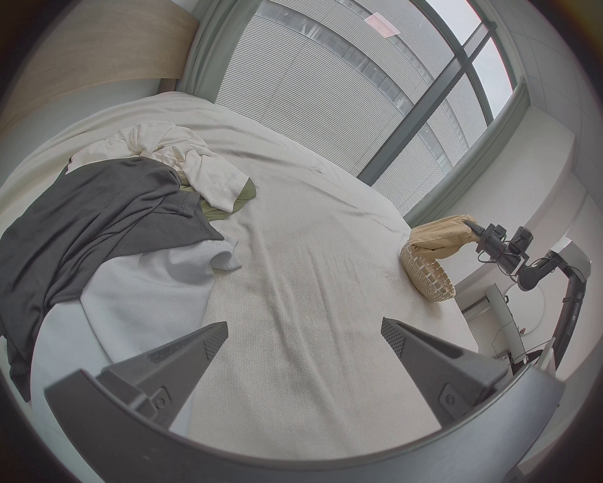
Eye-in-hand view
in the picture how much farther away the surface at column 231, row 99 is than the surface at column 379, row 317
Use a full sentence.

The offset in depth of the surface at column 231, row 99 relative to the surface at column 379, row 317 is 50.0 cm.

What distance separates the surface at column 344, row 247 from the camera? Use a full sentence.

The surface at column 344, row 247 is at a depth of 39.4 cm.

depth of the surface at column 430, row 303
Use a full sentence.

In camera coordinates, the surface at column 430, row 303 has a depth of 44.9 cm.

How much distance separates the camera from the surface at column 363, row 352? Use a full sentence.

Along the camera's viewing axis, the surface at column 363, row 352 is 22.3 cm out.

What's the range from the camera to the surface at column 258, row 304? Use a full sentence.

The z-distance from the camera to the surface at column 258, row 304 is 19.7 cm.

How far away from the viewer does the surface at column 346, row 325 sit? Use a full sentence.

The surface at column 346, row 325 appears at a camera distance of 24.4 cm.

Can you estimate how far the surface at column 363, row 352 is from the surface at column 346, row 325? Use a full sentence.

In the real scene, the surface at column 346, row 325 and the surface at column 363, row 352 are separated by 5.3 cm, point to point.

